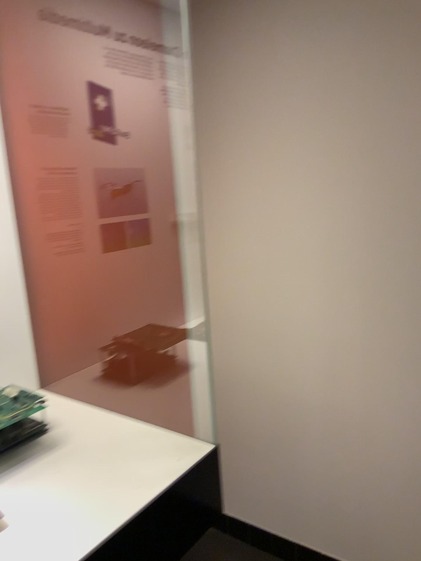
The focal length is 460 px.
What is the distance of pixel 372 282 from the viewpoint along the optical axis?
1378 mm

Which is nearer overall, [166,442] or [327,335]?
[166,442]

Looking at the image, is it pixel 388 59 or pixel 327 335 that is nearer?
pixel 388 59

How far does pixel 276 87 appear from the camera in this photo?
1438mm

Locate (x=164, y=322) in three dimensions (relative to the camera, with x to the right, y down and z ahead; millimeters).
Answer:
(-166, 176, 1711)

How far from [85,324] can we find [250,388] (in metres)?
0.67

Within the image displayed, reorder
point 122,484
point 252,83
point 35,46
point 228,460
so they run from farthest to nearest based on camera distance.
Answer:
1. point 228,460
2. point 252,83
3. point 35,46
4. point 122,484

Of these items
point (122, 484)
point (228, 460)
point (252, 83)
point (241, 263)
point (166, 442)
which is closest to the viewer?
point (122, 484)

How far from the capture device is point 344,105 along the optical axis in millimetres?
1329

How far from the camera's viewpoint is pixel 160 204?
5.39 feet

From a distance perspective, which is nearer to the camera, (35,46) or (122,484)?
(122,484)

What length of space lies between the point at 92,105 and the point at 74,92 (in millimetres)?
66

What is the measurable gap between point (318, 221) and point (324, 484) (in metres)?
0.91

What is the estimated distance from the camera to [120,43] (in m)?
1.41

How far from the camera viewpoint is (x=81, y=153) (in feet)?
4.36

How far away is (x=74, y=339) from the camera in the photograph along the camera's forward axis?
4.49ft

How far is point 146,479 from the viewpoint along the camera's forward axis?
2.64ft

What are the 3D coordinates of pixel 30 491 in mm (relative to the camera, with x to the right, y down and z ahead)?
(-306, 370, 794)

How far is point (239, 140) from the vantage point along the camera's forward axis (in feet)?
5.08

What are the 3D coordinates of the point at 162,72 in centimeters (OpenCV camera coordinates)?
(-16, -68, 157)

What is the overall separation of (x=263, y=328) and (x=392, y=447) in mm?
548

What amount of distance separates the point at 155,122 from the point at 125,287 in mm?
583

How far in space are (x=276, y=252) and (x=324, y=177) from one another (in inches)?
11.4
